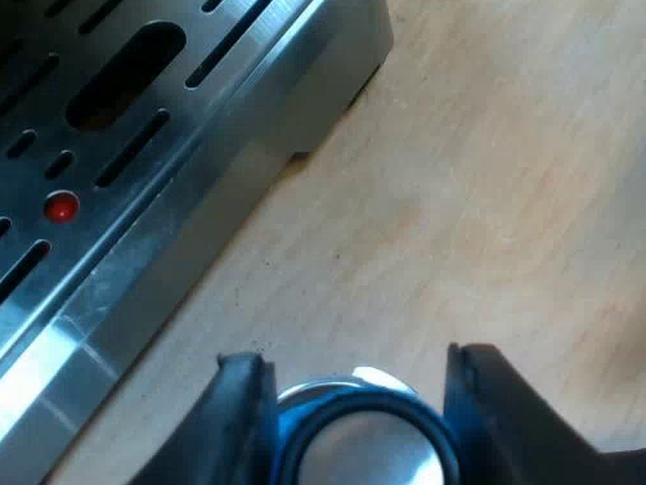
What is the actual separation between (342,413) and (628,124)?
29.0 centimetres

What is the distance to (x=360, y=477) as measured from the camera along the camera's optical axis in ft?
0.310

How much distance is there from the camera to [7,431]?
0.220 metres

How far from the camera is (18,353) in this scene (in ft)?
0.745

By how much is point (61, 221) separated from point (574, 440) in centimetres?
19.7

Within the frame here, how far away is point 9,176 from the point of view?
25.6 cm

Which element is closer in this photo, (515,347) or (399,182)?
(515,347)

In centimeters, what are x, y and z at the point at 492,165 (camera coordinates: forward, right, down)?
(33.1, 7.2, -3.3)

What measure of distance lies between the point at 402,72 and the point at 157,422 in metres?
0.188

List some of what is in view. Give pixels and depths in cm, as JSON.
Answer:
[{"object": "drip tray", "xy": [70, 167], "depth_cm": 25.8}]

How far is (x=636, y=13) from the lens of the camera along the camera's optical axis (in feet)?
1.238

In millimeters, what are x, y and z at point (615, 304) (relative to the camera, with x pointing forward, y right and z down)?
(300, 113, 24)

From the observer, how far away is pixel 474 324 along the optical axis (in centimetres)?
29.4

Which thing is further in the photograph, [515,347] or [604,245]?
[604,245]

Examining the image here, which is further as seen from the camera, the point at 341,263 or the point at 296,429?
the point at 341,263

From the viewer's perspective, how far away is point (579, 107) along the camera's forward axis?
1.142ft

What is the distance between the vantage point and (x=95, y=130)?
0.888 ft

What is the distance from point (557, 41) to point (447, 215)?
114 mm
